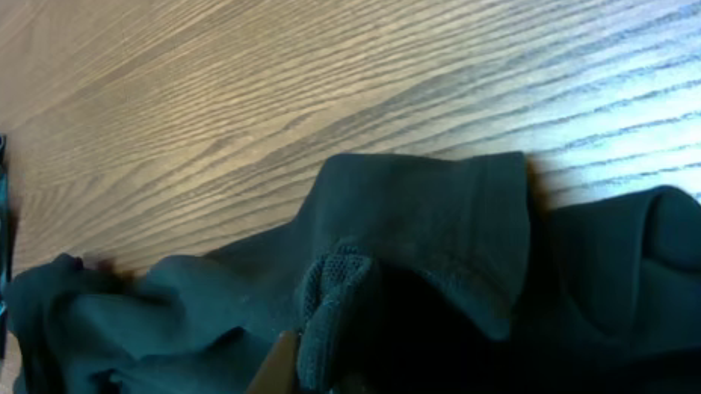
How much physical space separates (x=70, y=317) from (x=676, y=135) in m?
0.41

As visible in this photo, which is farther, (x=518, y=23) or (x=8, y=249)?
(x=8, y=249)

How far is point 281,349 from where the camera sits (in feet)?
0.27

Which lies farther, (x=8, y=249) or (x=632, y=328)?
(x=8, y=249)

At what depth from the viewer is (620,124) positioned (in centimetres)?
19.8

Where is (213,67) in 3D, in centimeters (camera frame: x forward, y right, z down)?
(34.3, -9.9, -9.4)

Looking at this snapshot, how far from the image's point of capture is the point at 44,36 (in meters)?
0.52

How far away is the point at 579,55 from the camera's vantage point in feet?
0.68

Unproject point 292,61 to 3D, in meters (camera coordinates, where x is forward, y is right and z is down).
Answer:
(0.299, -0.036, -0.084)

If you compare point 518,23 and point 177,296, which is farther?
point 177,296

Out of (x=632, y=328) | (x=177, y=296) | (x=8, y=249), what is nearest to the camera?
(x=632, y=328)

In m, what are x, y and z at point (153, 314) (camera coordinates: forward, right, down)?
(0.321, -0.132, 0.079)

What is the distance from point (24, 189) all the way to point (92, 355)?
28.1cm

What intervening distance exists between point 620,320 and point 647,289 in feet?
0.05

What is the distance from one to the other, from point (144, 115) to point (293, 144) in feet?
0.56

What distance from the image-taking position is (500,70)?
226 millimetres

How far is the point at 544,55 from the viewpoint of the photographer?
0.21 m

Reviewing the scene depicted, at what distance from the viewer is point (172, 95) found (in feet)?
1.22

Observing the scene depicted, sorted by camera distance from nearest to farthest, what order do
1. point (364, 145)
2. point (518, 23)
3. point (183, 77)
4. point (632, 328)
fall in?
point (632, 328) → point (518, 23) → point (364, 145) → point (183, 77)

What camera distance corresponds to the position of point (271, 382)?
0.07 meters

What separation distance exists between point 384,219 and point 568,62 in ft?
0.33

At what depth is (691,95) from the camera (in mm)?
186

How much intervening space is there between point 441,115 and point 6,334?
0.59 metres
